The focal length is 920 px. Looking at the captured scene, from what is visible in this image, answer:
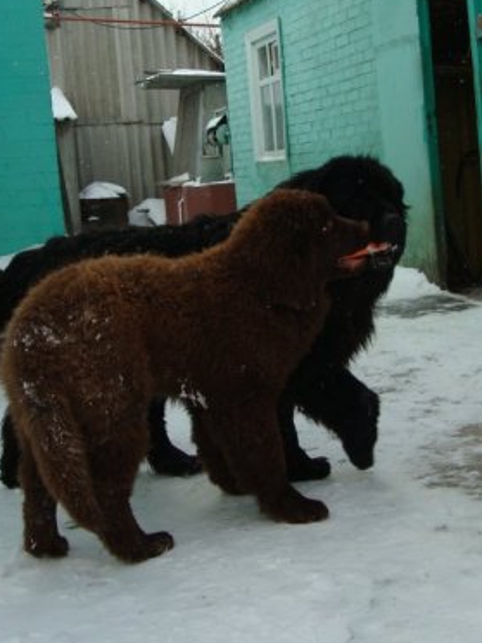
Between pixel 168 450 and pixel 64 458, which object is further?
pixel 168 450

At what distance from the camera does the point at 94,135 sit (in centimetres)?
2137

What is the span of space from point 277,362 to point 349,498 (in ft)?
2.34

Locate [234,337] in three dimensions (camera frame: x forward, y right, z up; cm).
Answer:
(327, -2, -6)

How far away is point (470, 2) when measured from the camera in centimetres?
725

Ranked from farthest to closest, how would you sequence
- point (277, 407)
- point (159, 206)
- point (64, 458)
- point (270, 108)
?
point (159, 206) > point (270, 108) > point (277, 407) > point (64, 458)

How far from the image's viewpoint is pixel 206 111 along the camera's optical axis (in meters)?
18.1

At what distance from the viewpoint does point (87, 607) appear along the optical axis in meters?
2.90

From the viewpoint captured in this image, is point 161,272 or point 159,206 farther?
point 159,206

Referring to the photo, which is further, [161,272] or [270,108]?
[270,108]

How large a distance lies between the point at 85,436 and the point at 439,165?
6303 millimetres

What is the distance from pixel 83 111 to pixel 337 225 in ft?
62.4

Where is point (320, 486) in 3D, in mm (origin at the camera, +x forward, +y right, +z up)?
(3885, 334, -691)

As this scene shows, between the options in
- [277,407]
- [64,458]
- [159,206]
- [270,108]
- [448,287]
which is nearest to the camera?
[64,458]

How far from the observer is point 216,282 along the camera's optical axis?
130 inches

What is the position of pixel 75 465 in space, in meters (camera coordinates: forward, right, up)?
(2.99, -0.53, -0.46)

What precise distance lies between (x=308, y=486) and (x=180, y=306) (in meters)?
1.12

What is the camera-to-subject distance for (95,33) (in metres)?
21.7

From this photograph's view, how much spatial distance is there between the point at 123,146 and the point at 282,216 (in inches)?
740

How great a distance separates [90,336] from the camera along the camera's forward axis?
305 centimetres

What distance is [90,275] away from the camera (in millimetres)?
3214

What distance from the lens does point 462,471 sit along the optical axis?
3875 mm

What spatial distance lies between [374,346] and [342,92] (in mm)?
4471
